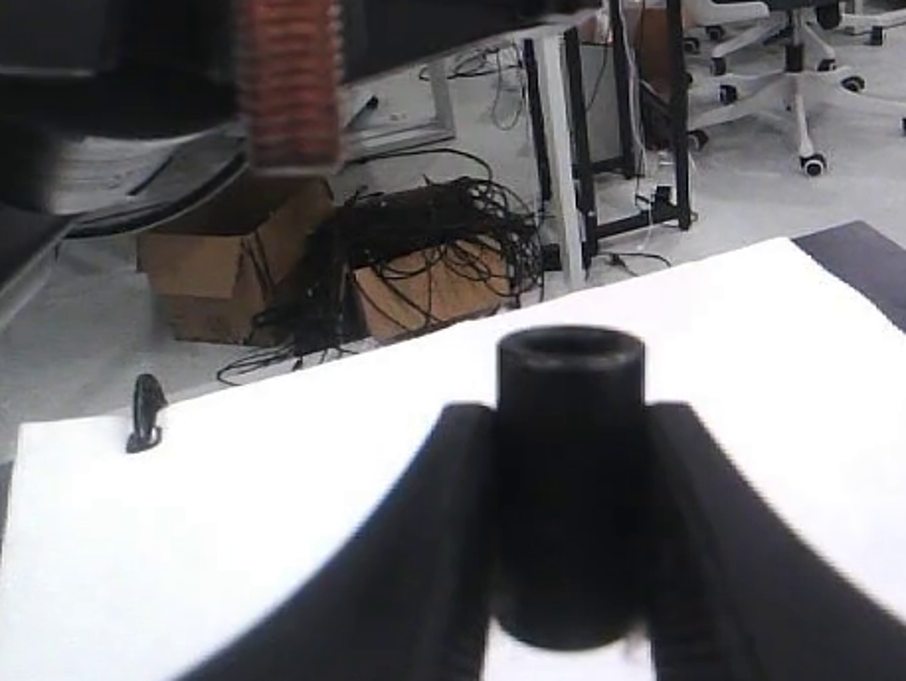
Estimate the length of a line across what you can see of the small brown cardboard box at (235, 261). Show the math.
Physical size ≈ 32.4 cm
Opposite edges: (139, 261), (297, 261)
Size in the image = 297 - 139 = 158 px
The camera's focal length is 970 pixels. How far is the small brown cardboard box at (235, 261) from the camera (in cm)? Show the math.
Depth = focal length × physical size / size in the image = 970 × 32.4 / 158 = 198.9 cm
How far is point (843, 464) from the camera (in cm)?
58.1
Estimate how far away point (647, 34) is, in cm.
259.2
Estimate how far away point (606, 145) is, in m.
2.59
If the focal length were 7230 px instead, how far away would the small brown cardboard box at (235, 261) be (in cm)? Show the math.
Depth = focal length × physical size / size in the image = 7230 × 32.4 / 158 = 1482.6 cm
